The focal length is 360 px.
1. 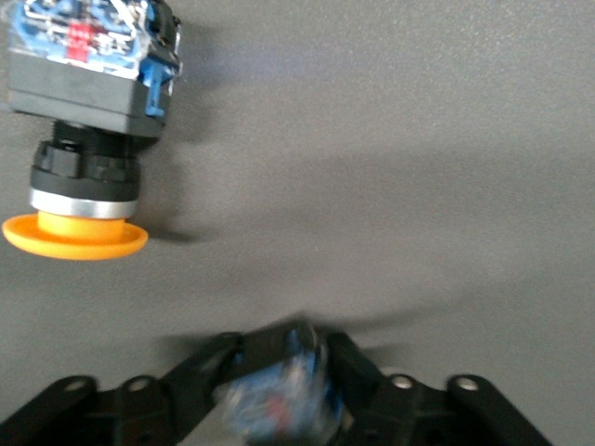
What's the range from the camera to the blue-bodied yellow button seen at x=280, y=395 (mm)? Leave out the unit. 116
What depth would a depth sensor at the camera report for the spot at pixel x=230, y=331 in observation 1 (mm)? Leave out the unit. 146
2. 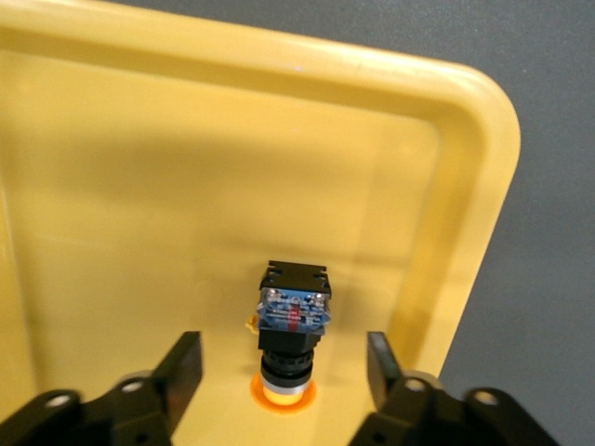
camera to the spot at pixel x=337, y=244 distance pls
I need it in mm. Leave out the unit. 196
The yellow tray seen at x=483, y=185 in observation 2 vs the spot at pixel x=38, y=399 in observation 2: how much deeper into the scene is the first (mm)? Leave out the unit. 58
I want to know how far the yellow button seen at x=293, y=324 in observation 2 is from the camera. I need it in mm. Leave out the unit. 178
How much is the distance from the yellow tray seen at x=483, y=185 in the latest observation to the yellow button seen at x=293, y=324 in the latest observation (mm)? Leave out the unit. 110
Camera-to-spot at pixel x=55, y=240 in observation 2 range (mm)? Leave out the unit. 194
